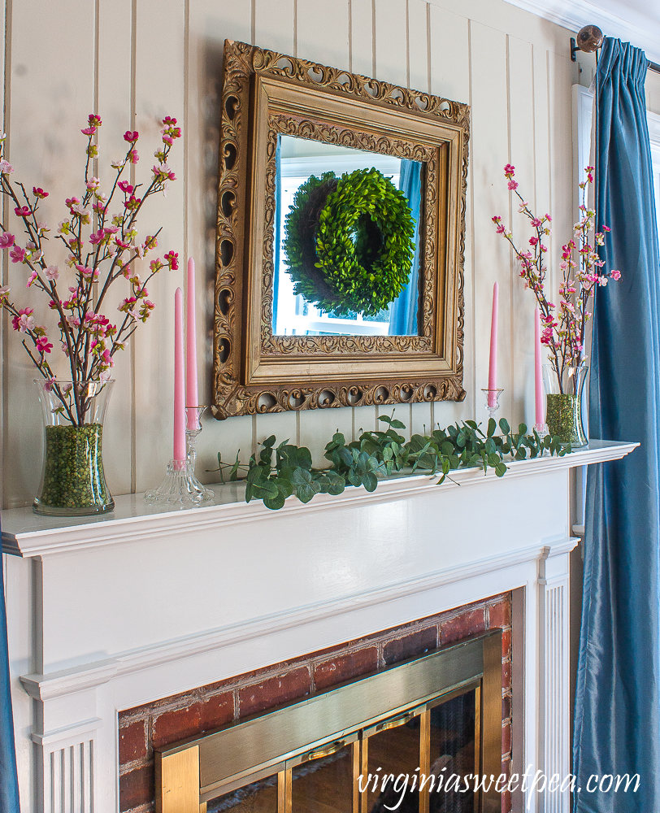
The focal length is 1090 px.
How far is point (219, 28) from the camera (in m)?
1.804
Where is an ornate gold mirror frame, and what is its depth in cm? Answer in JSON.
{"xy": [249, 238], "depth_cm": 181.6}
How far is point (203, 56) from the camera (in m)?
1.787
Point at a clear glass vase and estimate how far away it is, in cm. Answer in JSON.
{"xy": [73, 449], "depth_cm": 155.0}
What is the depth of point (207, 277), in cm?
180.4
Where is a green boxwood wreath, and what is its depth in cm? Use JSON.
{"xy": [350, 241], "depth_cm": 196.1}
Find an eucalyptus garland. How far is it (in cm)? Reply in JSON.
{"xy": [383, 458], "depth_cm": 187.2}
